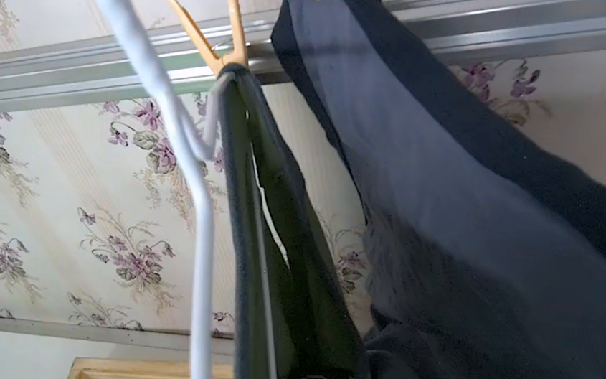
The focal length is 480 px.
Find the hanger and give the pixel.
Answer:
[207,248]

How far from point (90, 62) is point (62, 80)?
0.096ft

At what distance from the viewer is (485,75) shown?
13.52 inches

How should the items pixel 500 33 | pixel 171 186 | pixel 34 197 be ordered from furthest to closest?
pixel 34 197 → pixel 171 186 → pixel 500 33

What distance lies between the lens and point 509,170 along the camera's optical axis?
0.579 feet

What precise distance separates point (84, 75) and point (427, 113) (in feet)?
0.82

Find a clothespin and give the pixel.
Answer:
(239,45)

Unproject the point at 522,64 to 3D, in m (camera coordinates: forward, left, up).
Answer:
(0.335, -0.136, 0.072)

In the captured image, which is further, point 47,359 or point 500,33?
point 47,359

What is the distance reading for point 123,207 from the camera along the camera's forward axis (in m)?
0.50

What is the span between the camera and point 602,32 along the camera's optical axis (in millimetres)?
275

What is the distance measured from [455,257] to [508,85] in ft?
0.54

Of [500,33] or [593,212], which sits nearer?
[593,212]

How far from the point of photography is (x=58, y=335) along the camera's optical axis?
0.66 meters

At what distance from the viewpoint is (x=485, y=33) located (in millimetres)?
288

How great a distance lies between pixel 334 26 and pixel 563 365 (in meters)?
0.17

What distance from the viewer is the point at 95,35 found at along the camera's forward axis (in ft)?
1.18

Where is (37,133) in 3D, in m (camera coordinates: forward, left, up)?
(0.442, 0.257, 0.050)

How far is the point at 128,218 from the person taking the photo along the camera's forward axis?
50.4 cm
